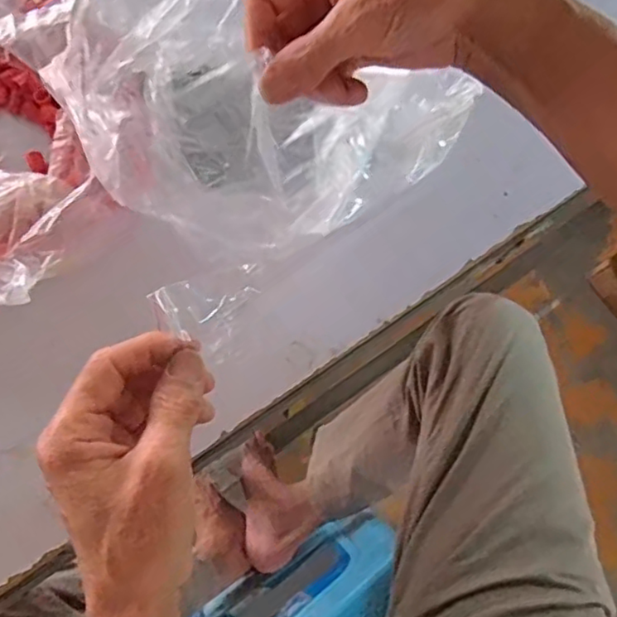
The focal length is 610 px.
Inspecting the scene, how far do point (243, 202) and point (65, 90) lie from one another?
0.13 meters

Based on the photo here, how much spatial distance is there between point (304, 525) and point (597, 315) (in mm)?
795

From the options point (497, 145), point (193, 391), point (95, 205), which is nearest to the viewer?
point (193, 391)

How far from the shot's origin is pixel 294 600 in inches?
26.26

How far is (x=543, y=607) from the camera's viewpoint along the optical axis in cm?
50.2

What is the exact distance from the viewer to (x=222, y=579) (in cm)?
81.3

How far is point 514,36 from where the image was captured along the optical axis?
32.1cm

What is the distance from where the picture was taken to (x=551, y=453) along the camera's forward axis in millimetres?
587

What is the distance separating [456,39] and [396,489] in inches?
22.14

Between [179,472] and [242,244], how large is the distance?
6.87 inches

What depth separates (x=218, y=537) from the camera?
84.0cm

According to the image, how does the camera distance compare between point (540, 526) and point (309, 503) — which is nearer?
point (540, 526)

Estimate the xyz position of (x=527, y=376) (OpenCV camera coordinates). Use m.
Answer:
(0.219, 0.069, 0.627)

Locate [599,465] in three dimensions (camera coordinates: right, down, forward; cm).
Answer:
(55.9, 30.3, 120.7)

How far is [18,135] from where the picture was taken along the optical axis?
463mm

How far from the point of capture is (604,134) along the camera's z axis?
326 millimetres

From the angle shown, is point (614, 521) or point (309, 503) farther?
point (614, 521)

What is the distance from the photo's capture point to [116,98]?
42.2cm

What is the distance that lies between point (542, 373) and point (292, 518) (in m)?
0.38

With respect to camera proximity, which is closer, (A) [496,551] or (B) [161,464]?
(B) [161,464]

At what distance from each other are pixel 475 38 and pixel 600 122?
0.251ft

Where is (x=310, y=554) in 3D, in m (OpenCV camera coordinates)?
(0.003, 0.349, 0.858)

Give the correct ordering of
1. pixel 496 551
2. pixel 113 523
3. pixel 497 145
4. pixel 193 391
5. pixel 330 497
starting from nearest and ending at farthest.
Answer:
1. pixel 113 523
2. pixel 193 391
3. pixel 497 145
4. pixel 496 551
5. pixel 330 497
